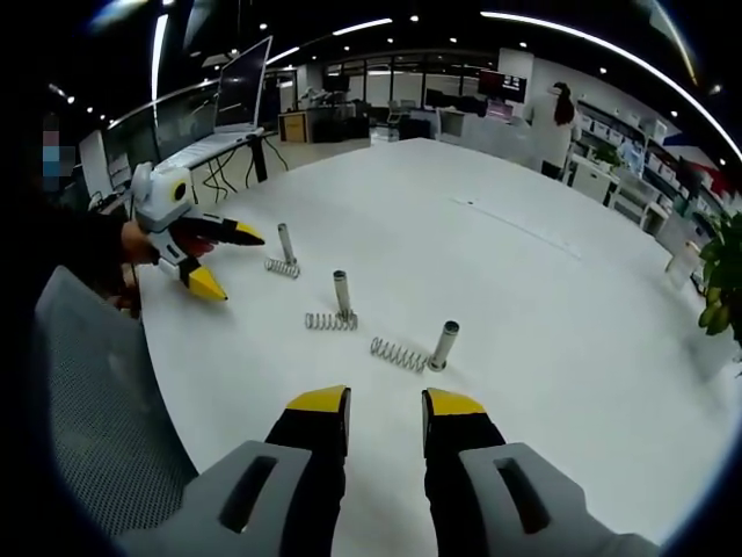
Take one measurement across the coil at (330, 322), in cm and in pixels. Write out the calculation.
Physical size ≈ 5.4 cm
Edge pixels: (305, 322), (357, 322)
Size in pixels = 357 - 305 = 52 px
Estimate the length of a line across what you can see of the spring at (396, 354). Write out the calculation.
Physical size ≈ 5.2 cm
Edge pixels: (372, 344), (424, 366)
Size in pixels = sqrt((424 - 372)^2 + (366 - 344)^2) = 56 px
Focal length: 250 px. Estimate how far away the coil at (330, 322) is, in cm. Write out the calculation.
Distance from the camera = focal length * physical size / size in pixels = 250 * 5.4 / 52 = 26.0 cm
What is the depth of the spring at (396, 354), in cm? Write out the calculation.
Distance from the camera = focal length * physical size / size in pixels = 250 * 5.2 / 56 = 23.2 cm
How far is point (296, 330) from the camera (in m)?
0.236
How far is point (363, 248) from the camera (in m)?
0.338
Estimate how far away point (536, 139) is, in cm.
93.1
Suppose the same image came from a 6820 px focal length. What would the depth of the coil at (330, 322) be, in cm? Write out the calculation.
Distance from the camera = focal length * physical size / size in pixels = 6820 * 5.4 / 52 = 708.2 cm
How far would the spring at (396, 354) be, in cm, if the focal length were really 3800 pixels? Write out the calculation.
Distance from the camera = focal length * physical size / size in pixels = 3800 * 5.2 / 56 = 352.9 cm
